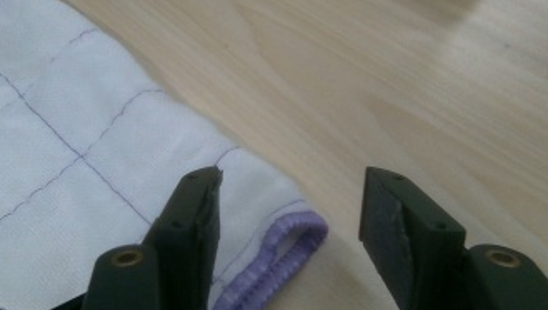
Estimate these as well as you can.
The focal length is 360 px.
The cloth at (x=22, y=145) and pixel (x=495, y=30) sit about 0.221 meters from each other.
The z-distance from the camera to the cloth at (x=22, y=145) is 0.150 meters.
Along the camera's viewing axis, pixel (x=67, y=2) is 0.196 meters out.
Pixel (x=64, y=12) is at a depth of 0.171 meters.
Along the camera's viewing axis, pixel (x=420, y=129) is 0.154 meters out.
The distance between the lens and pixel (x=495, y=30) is 0.178 meters.
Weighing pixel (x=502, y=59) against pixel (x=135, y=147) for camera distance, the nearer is pixel (x=135, y=147).
